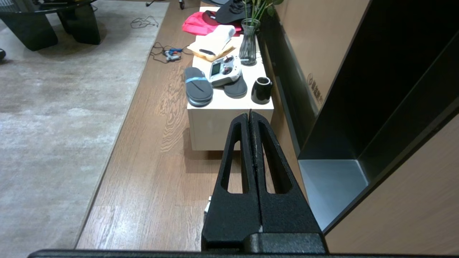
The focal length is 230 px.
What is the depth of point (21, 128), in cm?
139.1
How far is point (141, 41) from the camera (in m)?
2.15
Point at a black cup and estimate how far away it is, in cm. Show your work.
Location: (262, 88)
Opposite edges: (259, 103), (264, 77)
Span in the image = sqrt((264 - 259)^2 + (103 - 77)^2) = 26 px
Actual span ≈ 11.7 cm
Distance = focal length * actual span / span in the image = 230 * 11.7 / 26 = 103.5 cm
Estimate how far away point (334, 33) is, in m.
0.63
